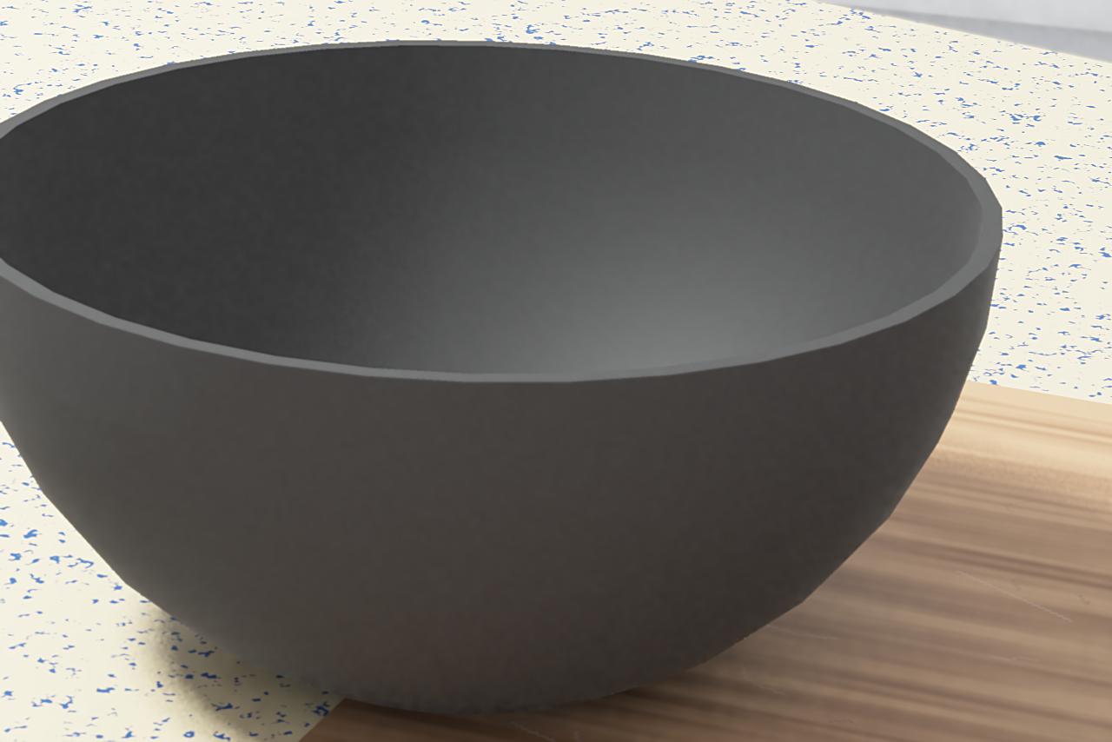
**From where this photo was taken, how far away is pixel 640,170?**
28.8 inches.

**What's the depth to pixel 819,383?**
23.9 inches.

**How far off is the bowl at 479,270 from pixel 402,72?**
1.4 inches.

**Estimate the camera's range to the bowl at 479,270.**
28.9 inches.

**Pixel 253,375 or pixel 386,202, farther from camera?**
Pixel 386,202.

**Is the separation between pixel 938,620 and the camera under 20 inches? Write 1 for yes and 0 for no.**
0

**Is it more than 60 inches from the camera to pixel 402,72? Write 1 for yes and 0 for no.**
0

